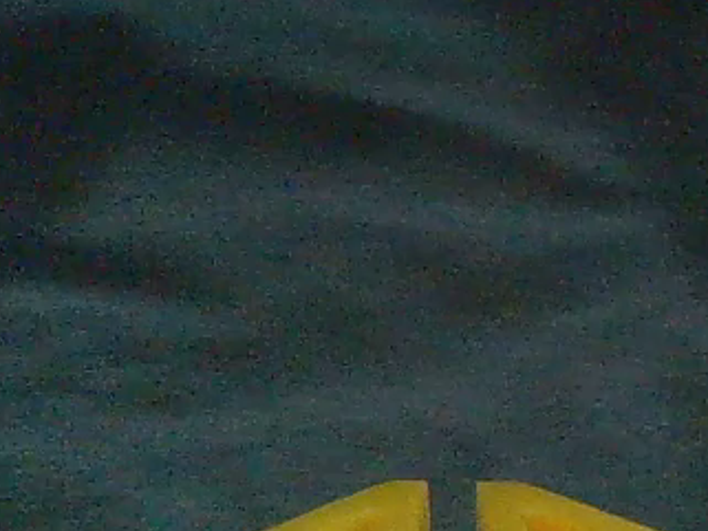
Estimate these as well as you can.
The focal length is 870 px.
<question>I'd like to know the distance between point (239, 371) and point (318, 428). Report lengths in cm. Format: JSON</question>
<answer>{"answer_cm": 2.2}</answer>
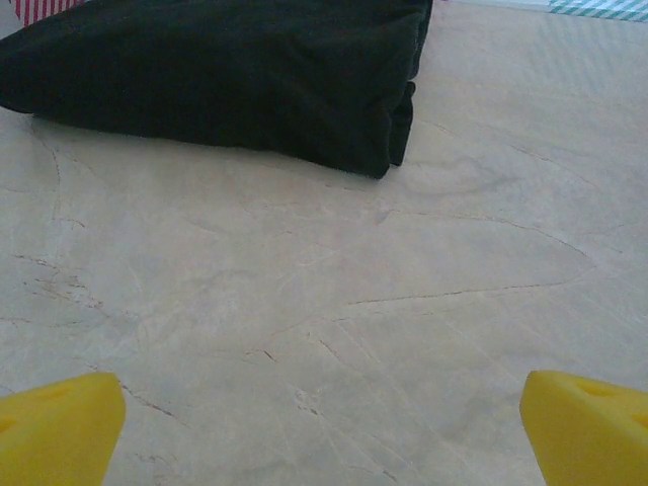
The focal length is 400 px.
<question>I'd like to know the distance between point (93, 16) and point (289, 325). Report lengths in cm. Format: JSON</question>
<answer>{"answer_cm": 20.5}</answer>
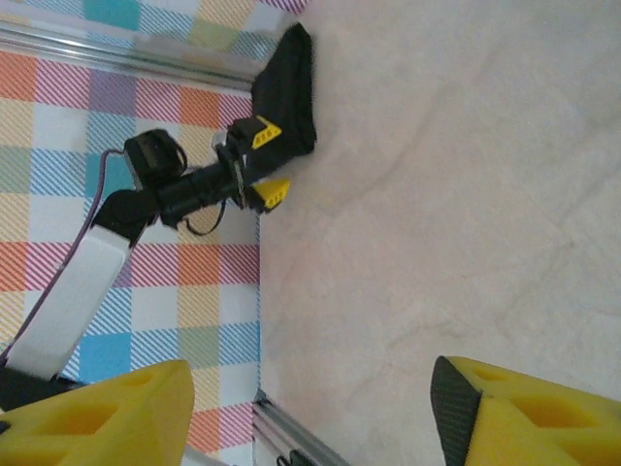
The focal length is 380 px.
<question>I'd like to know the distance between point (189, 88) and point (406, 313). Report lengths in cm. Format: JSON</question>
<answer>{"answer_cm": 70.2}</answer>
